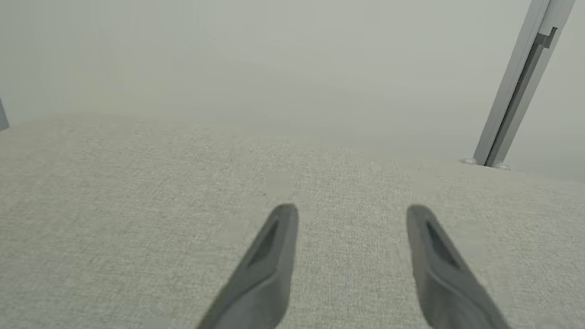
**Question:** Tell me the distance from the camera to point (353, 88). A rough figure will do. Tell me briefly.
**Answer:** Close to 68 cm.

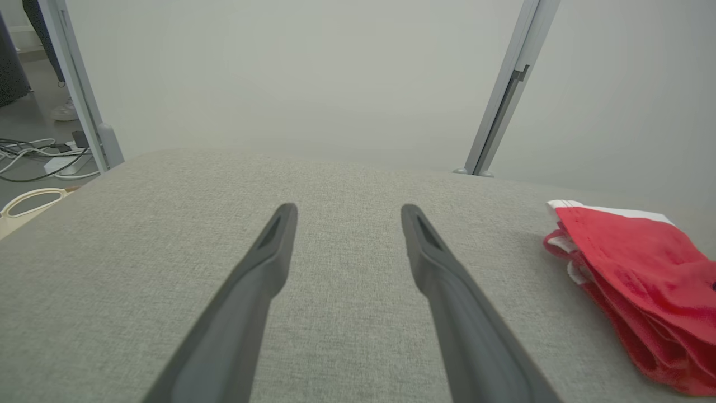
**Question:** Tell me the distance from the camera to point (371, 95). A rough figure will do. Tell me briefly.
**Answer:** Close to 64 cm.

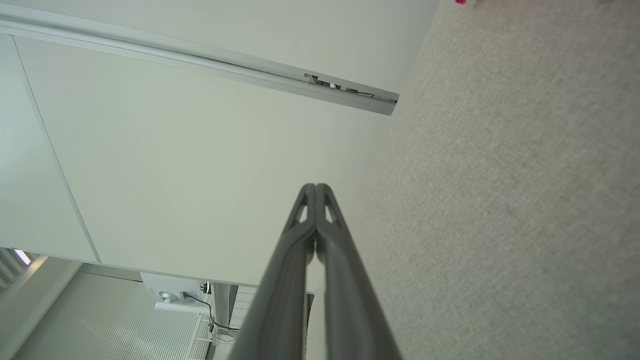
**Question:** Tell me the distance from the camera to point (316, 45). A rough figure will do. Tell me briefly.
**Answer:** Close to 58 cm.

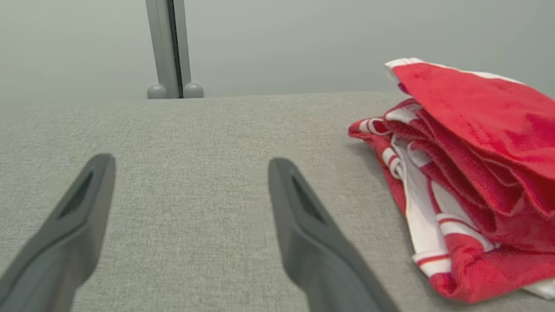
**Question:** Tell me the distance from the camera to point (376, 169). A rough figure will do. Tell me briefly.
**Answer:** Close to 33 cm.

